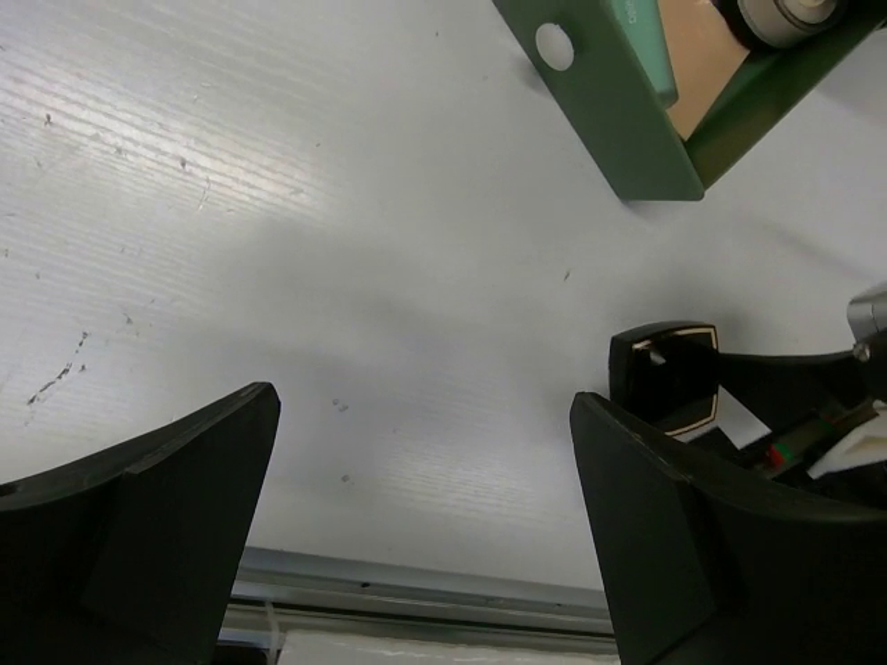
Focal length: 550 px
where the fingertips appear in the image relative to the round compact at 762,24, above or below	Below.
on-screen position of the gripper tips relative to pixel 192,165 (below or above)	Below.
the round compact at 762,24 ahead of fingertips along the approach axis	22 centimeters.
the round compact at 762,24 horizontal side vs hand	Right.
